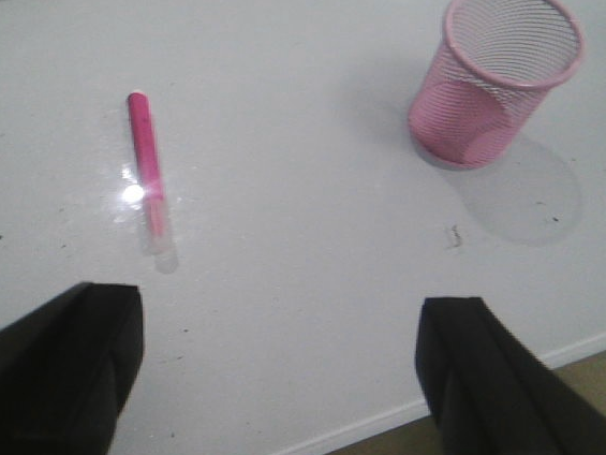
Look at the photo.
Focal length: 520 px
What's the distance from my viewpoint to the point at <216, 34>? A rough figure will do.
44 cm.
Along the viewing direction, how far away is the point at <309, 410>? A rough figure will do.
32 cm.
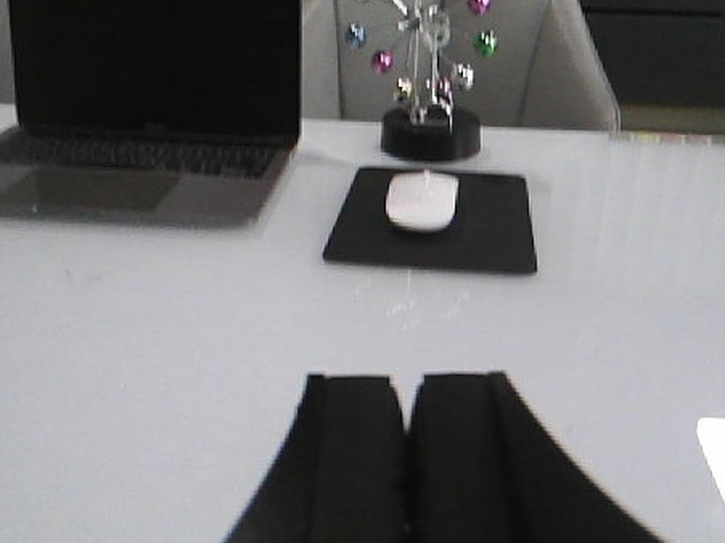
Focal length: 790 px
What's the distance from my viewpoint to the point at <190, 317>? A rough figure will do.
52 cm.
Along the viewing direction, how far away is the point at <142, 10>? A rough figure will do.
78 cm.
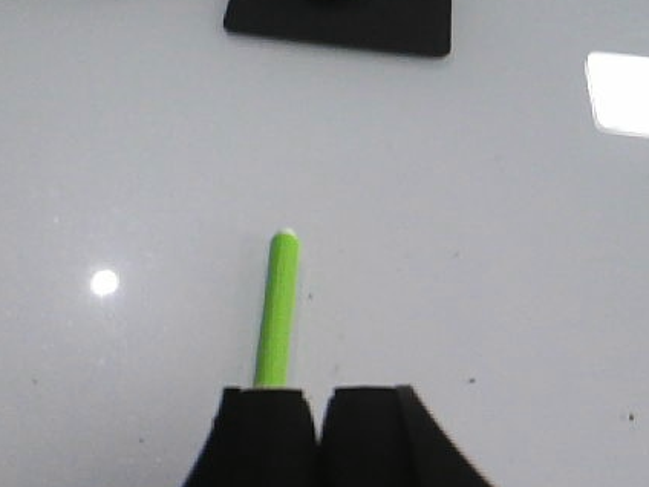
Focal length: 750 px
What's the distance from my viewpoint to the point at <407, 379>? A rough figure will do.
39 cm.
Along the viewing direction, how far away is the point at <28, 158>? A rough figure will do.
45 cm.
